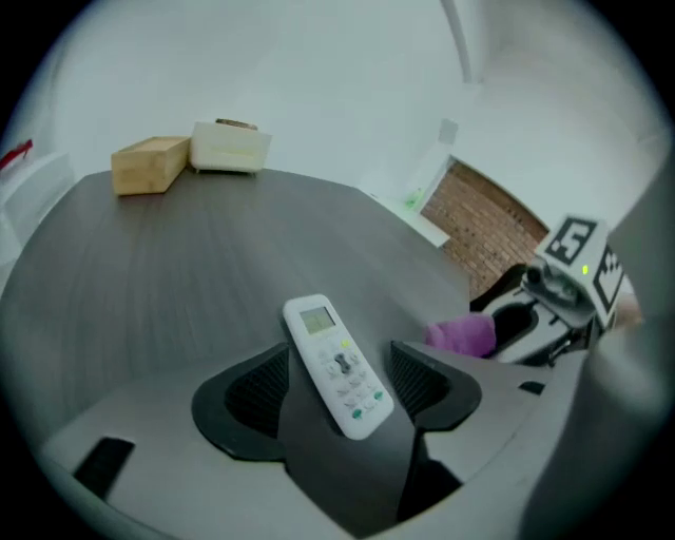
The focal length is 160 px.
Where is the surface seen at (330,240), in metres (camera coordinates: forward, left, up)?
(0.305, 0.019, 0.052)

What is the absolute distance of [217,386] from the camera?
0.036 m

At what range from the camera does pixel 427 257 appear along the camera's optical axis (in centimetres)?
50.3

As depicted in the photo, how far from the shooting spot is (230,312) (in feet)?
0.430

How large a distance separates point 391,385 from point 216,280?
219 mm

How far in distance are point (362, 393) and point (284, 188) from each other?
0.498 meters

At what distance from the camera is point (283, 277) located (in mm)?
190

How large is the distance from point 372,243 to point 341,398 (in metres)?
0.337

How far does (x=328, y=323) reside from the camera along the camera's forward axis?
0.467 ft

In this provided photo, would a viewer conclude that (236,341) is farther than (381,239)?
No

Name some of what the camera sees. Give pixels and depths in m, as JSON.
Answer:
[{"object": "remote", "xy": [339, 363], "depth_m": 0.118}]

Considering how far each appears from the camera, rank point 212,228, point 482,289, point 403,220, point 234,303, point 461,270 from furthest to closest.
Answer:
point 482,289
point 403,220
point 461,270
point 212,228
point 234,303

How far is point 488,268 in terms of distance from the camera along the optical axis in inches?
49.43

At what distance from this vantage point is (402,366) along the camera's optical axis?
0.076 metres

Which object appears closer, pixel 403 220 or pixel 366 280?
pixel 366 280

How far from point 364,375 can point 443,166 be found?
1854 mm

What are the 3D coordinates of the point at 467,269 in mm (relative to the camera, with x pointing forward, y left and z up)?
(1383, -1314, -21)

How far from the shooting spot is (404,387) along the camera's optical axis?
0.072 meters
